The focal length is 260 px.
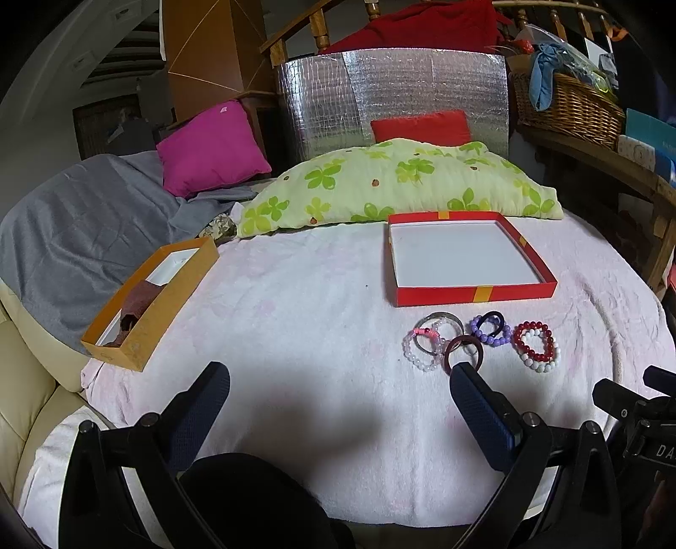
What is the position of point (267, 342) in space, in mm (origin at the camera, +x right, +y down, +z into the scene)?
(-98, 73, 349)

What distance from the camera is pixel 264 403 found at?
10.85 inches

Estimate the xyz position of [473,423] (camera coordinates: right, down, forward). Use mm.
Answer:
(52, 51, 80)

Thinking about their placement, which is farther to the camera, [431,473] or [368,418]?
[368,418]

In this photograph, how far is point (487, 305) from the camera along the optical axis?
13.01 inches

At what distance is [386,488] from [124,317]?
484 mm

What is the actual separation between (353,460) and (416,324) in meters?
0.189

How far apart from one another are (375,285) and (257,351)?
0.680ft

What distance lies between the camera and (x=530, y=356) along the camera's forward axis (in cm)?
24.3

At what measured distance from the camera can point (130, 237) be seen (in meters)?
0.542

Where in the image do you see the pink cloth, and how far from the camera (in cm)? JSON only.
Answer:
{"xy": [295, 338], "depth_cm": 34.8}

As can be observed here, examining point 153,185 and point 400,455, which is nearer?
point 400,455

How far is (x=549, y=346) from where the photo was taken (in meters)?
0.245

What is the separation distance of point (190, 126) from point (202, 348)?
0.891 meters

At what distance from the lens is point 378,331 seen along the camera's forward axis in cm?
33.6

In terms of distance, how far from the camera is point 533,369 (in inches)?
9.30

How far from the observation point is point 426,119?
2.856 ft

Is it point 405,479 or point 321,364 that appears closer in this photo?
point 405,479
